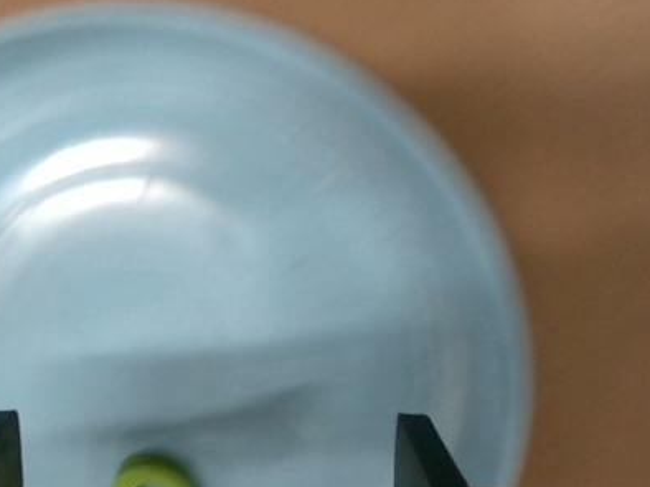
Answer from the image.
You point straight at the blue plate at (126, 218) after moving 2 cm to the left and 6 cm up.
Along the gripper's pointing direction, the blue plate lies ahead of the fingertips by 2 cm.
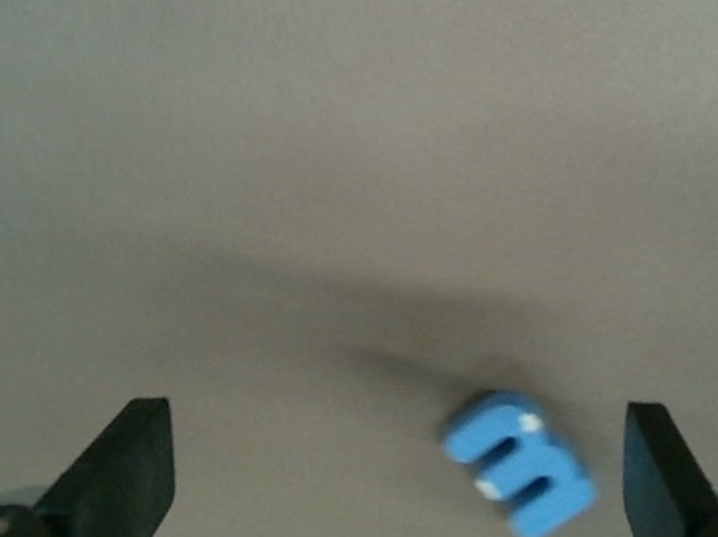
You point straight at the blue letter after moving 3 cm to the right and 2 cm down.
Along the gripper's pointing direction, the blue letter lies ahead of the fingertips by 3 cm.
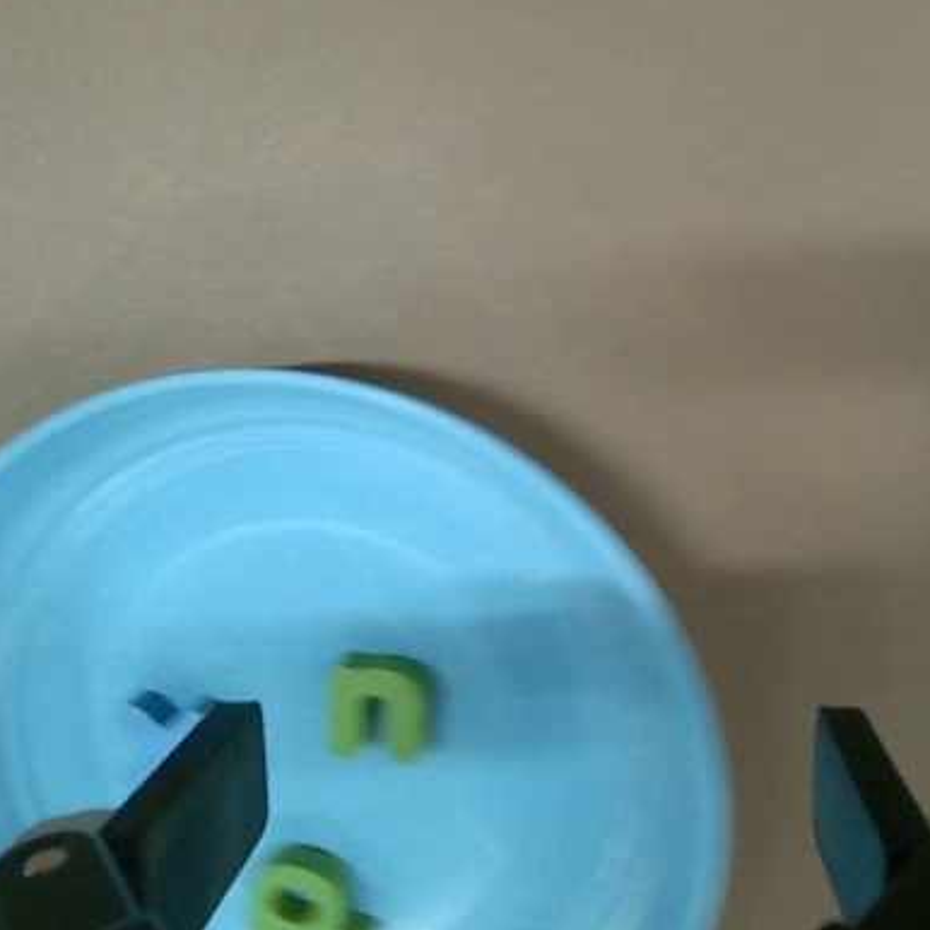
You point straight at the blue plate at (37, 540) after moving 12 cm to the left and 2 cm up.
Along the gripper's pointing direction, the blue plate lies ahead of the fingertips by 6 cm.
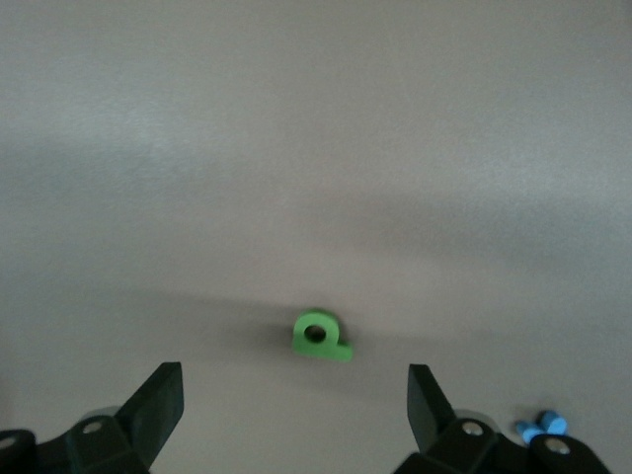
You point straight at the blue letter after moving 13 cm to the right and 4 cm down.
Along the gripper's pointing direction, the blue letter lies ahead of the fingertips by 4 cm.
